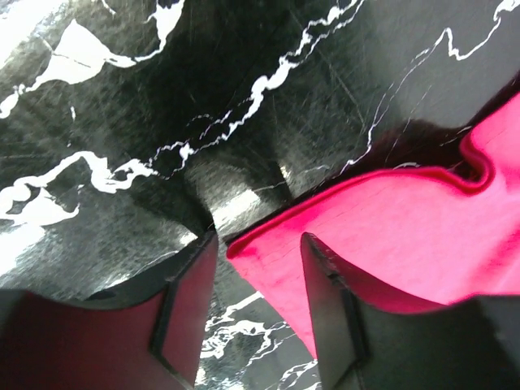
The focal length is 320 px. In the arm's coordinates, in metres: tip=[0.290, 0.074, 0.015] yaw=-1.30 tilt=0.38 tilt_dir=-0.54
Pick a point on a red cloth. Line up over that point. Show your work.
Red cloth: pixel (434, 233)
Where the gripper would land: (254, 233)
Gap right in the image ≈ 0.114 m
Gap up in the image ≈ -0.026 m
Image right, in the arm's axes = (cos(yaw), sin(yaw)) = (cos(-1.30), sin(-1.30)) = (0.267, -0.964)
Image up, in the arm's axes = (-sin(yaw), cos(yaw)) = (0.964, 0.267)
Move = gap right · image right + gap up · image up = 0.114 · (0.267, -0.964) + (-0.026) · (0.964, 0.267) = (0.005, -0.117) m
Target = tip + move = (0.290, 0.074) + (0.005, -0.117) = (0.295, -0.043) m
Length of the move = √(0.005² + (-0.117)²) = 0.117 m
Lined up before the move (within 0.02 m)? 0.117 ≥ 0.02, so no
